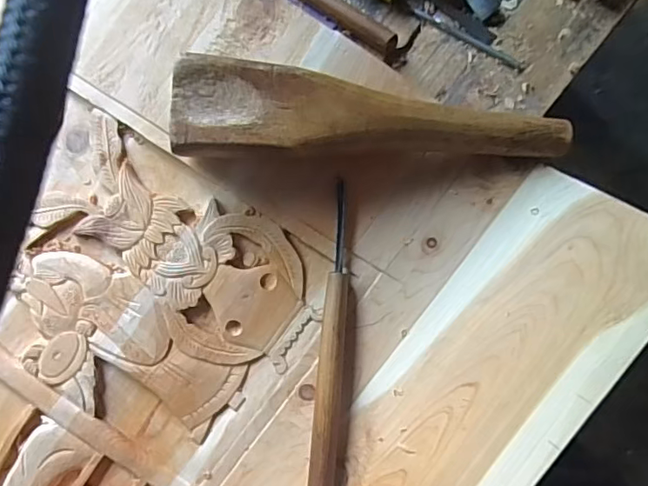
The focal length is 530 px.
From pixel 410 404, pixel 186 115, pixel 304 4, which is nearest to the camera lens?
pixel 186 115

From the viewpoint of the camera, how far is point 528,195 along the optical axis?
0.393 metres

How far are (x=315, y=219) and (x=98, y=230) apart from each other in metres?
0.164

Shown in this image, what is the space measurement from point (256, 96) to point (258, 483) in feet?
0.938

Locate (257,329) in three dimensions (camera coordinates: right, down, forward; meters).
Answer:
(-0.051, 0.067, 0.402)

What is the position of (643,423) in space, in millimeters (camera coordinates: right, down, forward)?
(512, 291, 844)

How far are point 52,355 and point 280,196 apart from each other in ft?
0.689

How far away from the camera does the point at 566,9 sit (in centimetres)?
43.6

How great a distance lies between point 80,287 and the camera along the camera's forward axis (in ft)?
1.294

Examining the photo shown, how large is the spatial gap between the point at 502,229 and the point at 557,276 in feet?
0.165

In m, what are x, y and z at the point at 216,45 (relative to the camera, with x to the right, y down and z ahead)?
(-0.080, -0.145, 0.395)

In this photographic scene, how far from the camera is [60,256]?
39.5 cm

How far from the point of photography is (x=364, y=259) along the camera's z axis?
15.88 inches

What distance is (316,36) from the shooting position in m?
0.394

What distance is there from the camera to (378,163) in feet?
1.316

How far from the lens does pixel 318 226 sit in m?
0.402

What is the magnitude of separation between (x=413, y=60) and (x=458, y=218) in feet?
0.473

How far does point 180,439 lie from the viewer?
1.328 feet

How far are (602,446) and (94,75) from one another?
87.5 centimetres

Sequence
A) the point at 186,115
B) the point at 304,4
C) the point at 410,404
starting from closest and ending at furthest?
the point at 186,115 < the point at 410,404 < the point at 304,4

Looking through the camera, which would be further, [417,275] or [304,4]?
[304,4]

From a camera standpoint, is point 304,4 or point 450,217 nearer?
point 450,217

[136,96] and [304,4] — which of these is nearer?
[136,96]
